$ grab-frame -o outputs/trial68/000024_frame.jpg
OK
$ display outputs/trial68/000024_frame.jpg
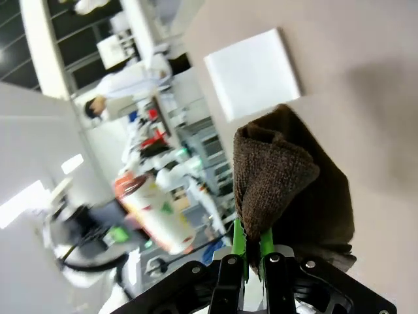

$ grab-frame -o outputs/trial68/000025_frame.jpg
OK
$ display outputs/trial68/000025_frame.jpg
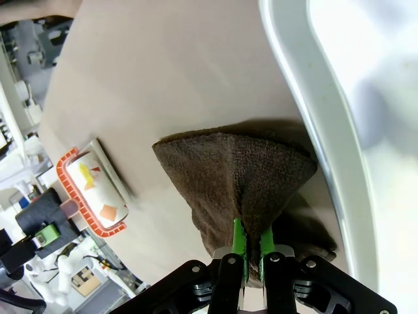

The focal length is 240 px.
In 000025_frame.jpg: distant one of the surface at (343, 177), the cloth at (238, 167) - The cloth at (238, 167)
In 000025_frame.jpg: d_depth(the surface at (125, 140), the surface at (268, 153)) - 0.4 feet
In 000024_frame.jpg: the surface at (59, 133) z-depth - 12.2 feet
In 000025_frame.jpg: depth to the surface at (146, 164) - 0.9 feet
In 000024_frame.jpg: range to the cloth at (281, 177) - 0.4 feet
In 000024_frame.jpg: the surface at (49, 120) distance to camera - 11.4 feet
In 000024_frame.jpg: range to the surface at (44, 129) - 10.3 feet
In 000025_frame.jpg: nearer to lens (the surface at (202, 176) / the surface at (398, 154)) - The surface at (398, 154)
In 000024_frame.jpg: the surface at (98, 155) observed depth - 17.1 feet
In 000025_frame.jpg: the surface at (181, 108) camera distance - 0.6 feet
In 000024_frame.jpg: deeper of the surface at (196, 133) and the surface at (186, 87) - The surface at (186, 87)
